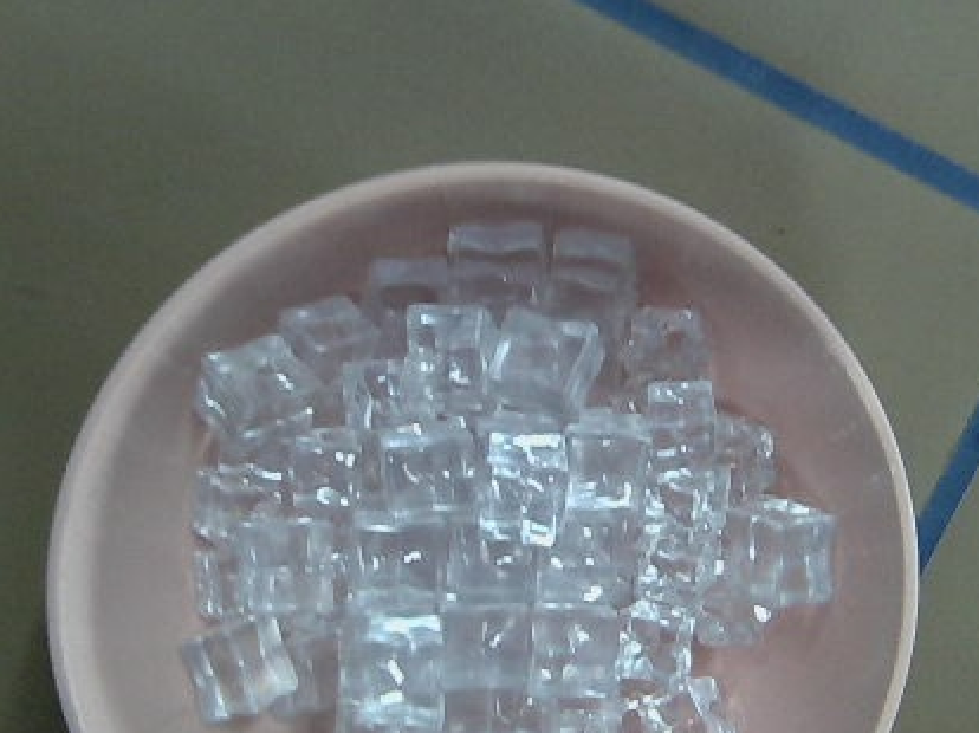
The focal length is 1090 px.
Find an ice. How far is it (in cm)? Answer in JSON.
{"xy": [240, 670], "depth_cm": 31.7}
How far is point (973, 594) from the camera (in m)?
0.378
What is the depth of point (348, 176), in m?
0.348
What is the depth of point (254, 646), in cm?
31.6
